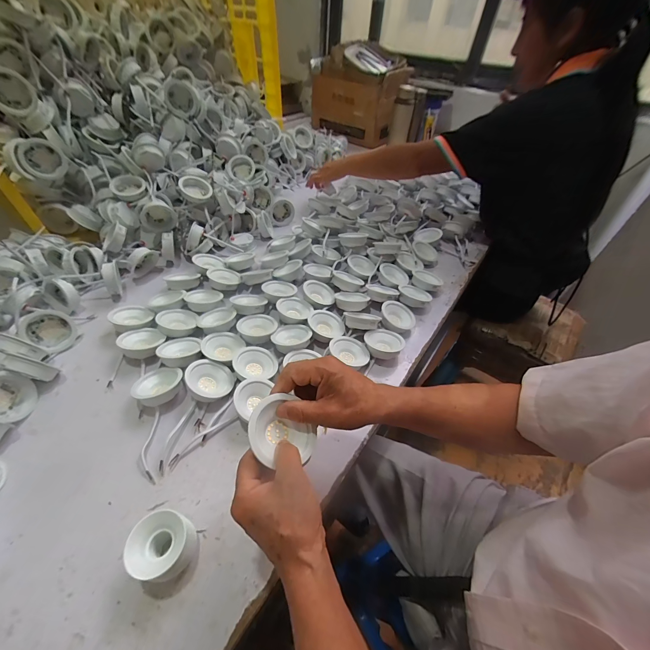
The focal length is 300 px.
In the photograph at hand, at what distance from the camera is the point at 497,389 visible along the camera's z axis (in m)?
0.36

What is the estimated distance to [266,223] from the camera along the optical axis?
0.78m

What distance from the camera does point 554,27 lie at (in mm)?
549

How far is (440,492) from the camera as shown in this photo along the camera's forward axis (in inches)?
18.21

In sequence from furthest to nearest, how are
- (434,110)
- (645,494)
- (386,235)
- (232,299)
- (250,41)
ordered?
(434,110)
(250,41)
(386,235)
(232,299)
(645,494)

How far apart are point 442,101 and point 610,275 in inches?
37.83

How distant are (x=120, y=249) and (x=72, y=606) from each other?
23.23 inches

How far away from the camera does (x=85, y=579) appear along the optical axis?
1.039ft

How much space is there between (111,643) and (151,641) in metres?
0.04

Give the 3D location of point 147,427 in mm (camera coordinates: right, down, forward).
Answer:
(-259, 149, 431)

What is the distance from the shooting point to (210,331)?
1.746ft

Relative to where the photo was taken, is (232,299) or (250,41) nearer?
(232,299)

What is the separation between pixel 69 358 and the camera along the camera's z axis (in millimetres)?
499

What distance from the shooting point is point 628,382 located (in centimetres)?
24.9

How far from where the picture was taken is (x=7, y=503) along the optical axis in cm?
35.7

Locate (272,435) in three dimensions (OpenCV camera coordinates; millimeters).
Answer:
(-54, 114, 304)

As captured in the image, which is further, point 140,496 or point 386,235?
point 386,235

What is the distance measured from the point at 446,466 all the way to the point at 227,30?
1358 mm

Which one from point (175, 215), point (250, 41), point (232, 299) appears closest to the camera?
point (232, 299)

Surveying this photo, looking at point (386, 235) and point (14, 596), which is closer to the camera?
point (14, 596)

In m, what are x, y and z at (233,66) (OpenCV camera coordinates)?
(-0.303, -0.858, 0.978)

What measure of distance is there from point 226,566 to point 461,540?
32.5cm

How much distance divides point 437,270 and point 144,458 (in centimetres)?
68.6
